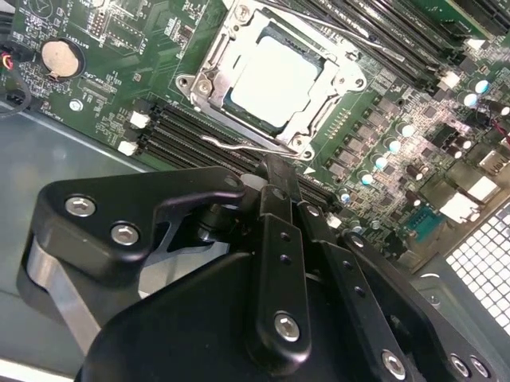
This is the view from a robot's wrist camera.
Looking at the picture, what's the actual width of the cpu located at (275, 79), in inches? ~1.7 inches.
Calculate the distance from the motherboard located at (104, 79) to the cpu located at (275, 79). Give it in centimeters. ~10.5 centimeters.
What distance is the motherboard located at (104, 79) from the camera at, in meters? ~0.194 meters.
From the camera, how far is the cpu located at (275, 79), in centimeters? ~18.9 centimeters.
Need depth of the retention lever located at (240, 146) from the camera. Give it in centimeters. ~21.4 centimeters.
